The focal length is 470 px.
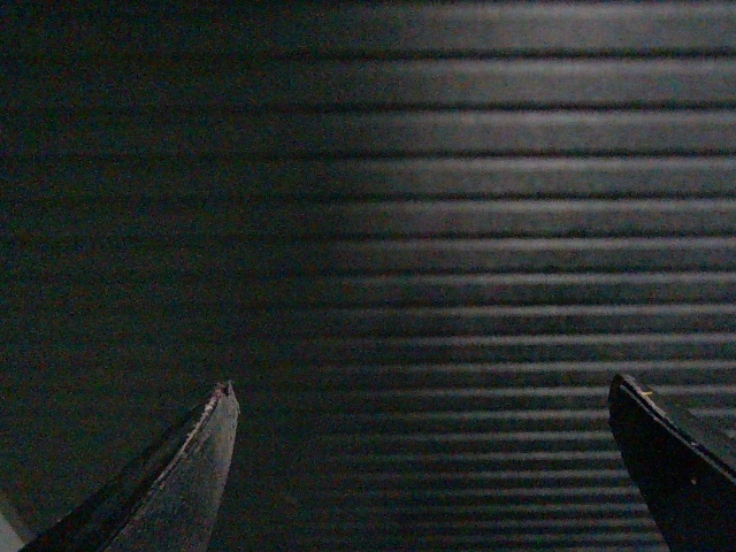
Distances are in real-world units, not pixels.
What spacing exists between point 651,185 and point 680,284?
0.240 ft

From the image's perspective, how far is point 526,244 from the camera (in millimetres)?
270

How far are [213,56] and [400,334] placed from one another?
0.609ft

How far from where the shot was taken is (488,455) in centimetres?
35.9

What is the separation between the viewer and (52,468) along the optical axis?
1.145 feet

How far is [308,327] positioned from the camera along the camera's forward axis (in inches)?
11.55

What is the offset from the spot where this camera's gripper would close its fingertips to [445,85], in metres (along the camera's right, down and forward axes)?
(0.025, -0.121, 0.125)

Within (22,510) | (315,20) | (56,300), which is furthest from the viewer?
(22,510)

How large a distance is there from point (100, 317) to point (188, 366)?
2.38 inches

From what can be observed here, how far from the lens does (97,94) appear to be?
8.91 inches

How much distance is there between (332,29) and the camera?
0.698 ft

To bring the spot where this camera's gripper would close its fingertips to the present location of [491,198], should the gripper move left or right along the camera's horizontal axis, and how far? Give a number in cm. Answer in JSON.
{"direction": "right", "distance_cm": 5.4}

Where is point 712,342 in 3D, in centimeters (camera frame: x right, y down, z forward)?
(22.3, 3.7, 30.7)

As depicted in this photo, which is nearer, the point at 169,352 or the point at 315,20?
the point at 315,20

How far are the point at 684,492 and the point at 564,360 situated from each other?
0.246 metres

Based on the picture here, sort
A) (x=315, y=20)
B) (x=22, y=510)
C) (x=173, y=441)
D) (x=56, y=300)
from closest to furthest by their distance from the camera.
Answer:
(x=173, y=441) → (x=315, y=20) → (x=56, y=300) → (x=22, y=510)

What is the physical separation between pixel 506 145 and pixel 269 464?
0.283 m

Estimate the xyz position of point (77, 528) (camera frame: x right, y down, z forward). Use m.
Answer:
(-0.042, 0.034, 0.064)

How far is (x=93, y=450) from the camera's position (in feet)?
1.120

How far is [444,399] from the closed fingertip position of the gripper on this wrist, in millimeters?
239

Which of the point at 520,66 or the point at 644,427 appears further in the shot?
the point at 520,66

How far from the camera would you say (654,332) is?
30.1cm

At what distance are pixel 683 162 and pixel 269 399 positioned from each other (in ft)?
0.952

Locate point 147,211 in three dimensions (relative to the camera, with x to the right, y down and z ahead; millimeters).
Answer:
(-126, -42, 255)

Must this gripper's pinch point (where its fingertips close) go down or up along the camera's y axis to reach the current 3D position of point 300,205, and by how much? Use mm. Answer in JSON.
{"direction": "up", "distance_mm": 67}

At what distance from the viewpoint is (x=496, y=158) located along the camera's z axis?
244mm

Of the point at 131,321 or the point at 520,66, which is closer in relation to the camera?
the point at 520,66
